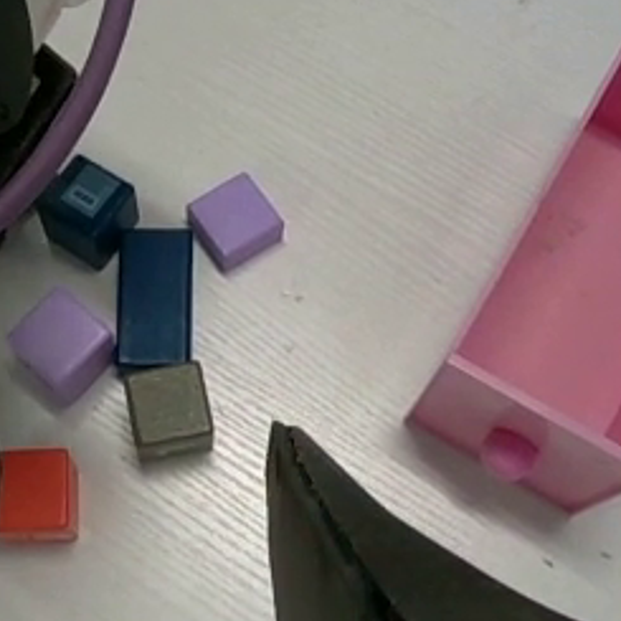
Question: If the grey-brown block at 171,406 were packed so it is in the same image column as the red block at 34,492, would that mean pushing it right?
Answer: no

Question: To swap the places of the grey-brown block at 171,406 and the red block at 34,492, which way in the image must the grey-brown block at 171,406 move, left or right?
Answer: left

